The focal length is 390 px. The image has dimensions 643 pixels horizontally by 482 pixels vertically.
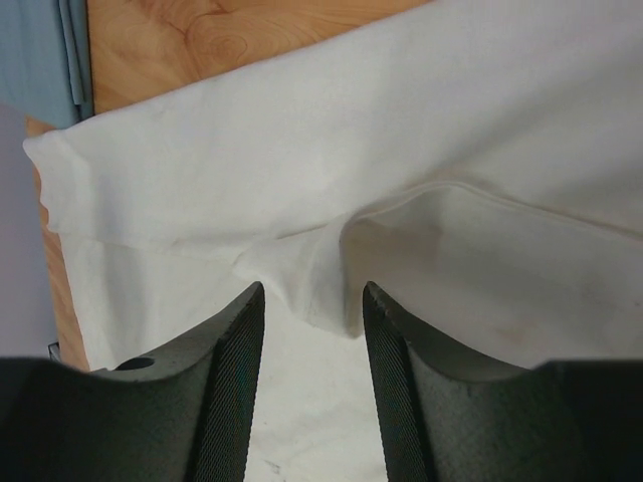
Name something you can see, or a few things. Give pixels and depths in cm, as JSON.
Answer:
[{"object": "cream shirt", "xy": [452, 100], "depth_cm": 13.7}, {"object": "grey-blue shirt", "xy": [40, 50], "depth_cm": 36.2}]

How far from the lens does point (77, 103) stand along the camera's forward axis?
348 millimetres

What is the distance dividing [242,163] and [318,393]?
137 millimetres

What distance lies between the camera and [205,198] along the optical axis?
252 millimetres

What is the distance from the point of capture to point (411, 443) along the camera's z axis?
0.232 feet

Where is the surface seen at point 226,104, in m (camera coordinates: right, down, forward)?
(-0.050, -0.075, 0.215)

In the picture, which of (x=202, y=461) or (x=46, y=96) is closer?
(x=202, y=461)

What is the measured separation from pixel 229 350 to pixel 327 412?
0.155m

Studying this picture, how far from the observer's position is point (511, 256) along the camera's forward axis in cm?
13.4

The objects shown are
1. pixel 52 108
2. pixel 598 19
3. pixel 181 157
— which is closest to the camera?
pixel 598 19

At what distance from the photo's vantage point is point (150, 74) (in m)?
0.280

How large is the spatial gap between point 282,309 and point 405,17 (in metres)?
0.158

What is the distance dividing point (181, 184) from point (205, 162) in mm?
38

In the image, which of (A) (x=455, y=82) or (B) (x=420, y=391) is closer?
(B) (x=420, y=391)

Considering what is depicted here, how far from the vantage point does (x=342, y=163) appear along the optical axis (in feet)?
0.557

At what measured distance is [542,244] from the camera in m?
0.127

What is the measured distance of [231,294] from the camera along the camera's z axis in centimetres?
26.2

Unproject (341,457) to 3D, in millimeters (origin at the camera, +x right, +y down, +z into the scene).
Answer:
(14, 124, 219)
